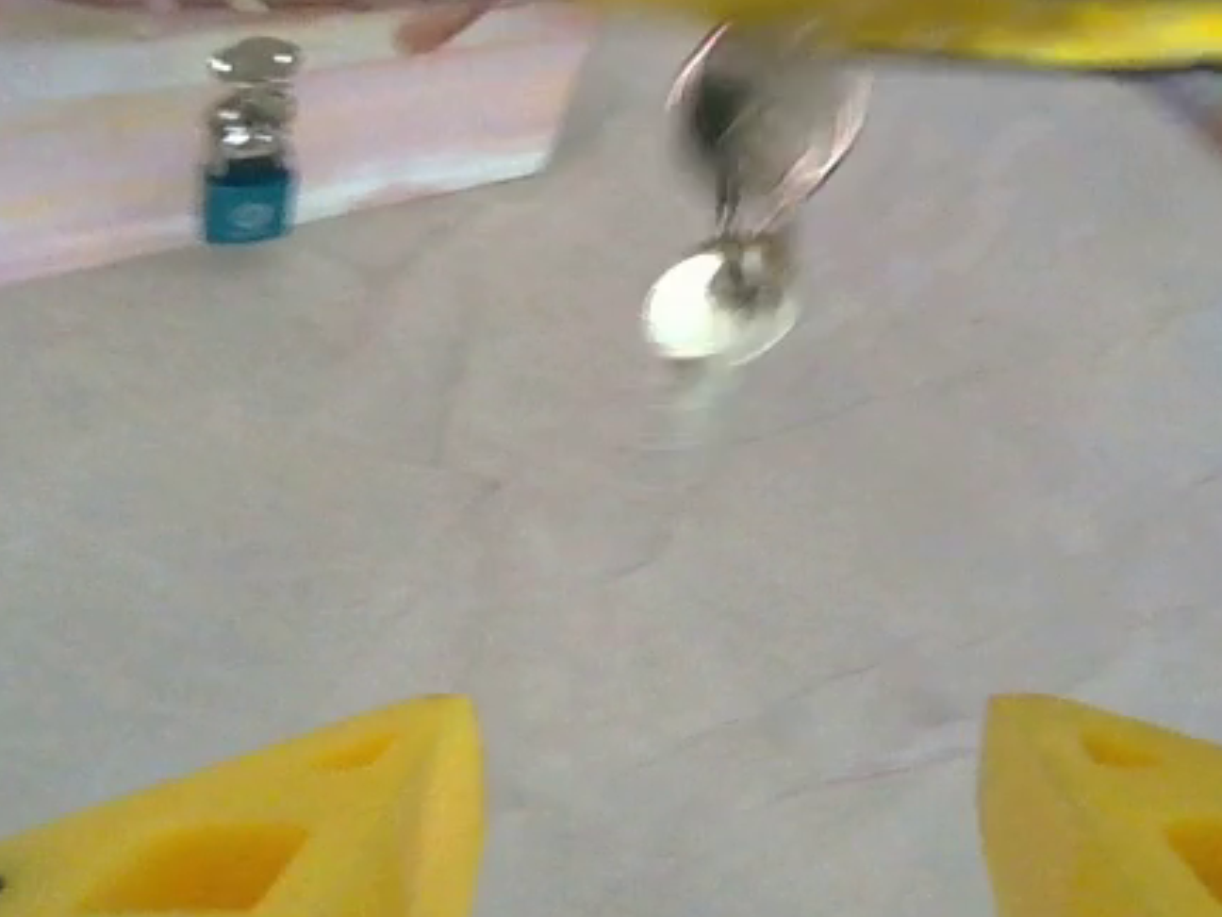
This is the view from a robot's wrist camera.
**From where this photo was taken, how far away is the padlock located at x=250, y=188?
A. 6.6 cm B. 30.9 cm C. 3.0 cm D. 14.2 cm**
B.

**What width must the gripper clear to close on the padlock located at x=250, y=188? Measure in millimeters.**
22 mm.

